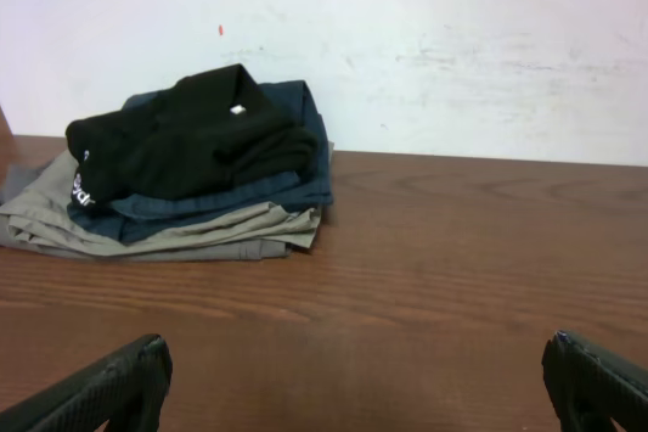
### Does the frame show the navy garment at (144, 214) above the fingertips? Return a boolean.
True.

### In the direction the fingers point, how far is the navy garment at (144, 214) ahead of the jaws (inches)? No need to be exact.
10 in.

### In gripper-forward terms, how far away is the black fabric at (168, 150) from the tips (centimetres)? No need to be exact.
28 cm.

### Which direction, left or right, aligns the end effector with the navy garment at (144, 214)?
Left.

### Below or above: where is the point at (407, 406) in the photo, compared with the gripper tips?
Below.

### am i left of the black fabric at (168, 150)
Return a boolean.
False

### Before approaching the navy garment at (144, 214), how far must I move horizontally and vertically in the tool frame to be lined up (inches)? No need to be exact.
8 in left, 3 in down.

